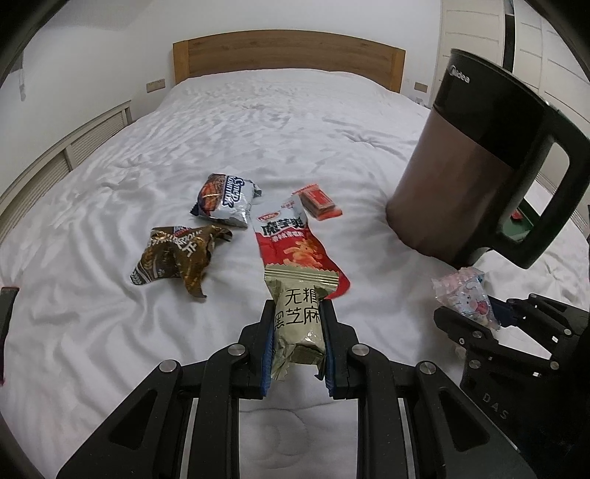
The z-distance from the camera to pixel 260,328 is 9 centimetres.
